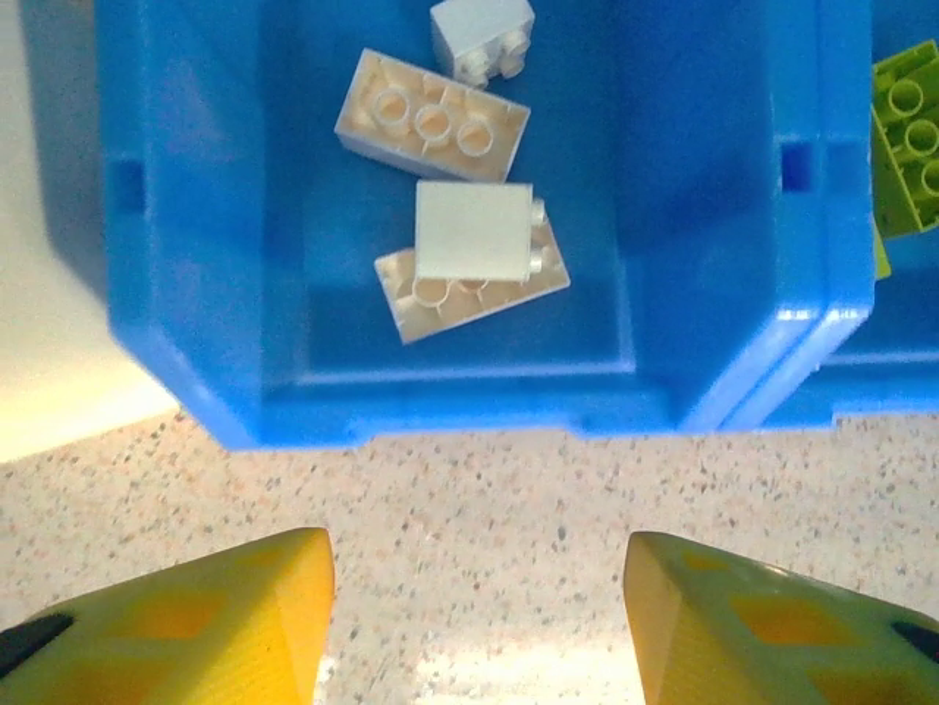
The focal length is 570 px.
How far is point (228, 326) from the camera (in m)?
0.15
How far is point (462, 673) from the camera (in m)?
0.23
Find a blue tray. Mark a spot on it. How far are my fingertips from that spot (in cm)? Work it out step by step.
Where the fingertips would meet: at (477, 561), depth ≈ 9.3 cm
Blue tray: at (682, 143), depth ≈ 16.5 cm
Forward = object depth - fingertip depth = 16.5 - 9.3 = 7.2 cm
Right of the fingertips ≈ 6.1 cm
Down from the fingertips ≈ -9.5 cm
Total distance = √(forward² + right² + down²) = √(7.2² + 6.1² + (-9.5)²) = 13.4 cm
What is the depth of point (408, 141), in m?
0.20
